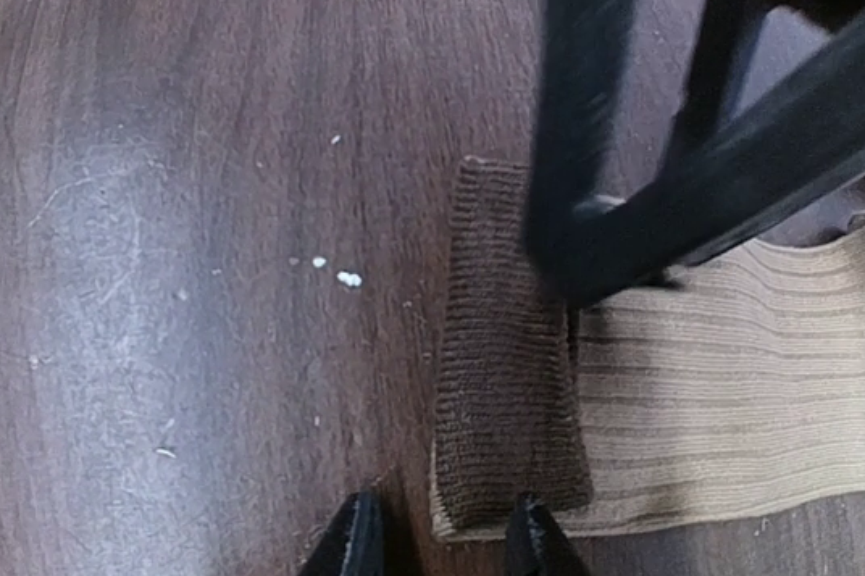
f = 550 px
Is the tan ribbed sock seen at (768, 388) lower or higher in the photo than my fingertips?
higher
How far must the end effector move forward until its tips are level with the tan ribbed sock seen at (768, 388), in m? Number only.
0.031
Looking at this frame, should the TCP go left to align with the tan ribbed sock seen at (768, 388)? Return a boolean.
false
